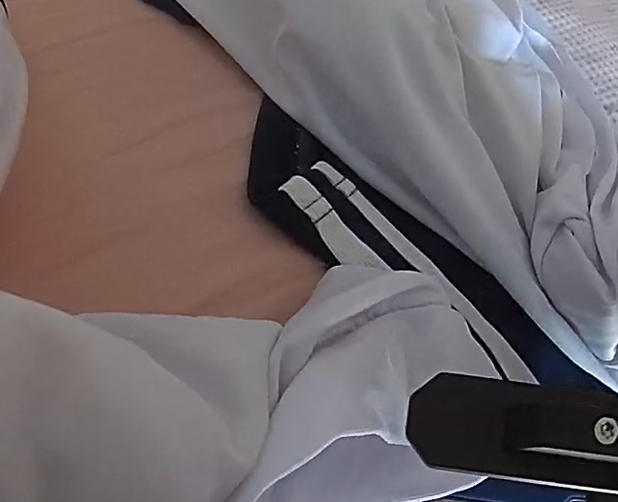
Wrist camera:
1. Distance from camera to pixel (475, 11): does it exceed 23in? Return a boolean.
false
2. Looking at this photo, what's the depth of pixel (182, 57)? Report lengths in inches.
8.6in
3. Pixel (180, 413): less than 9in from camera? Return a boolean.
true
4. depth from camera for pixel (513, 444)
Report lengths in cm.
10.0cm
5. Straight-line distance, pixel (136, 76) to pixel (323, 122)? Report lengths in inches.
2.9in
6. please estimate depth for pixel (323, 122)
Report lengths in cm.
23.3cm
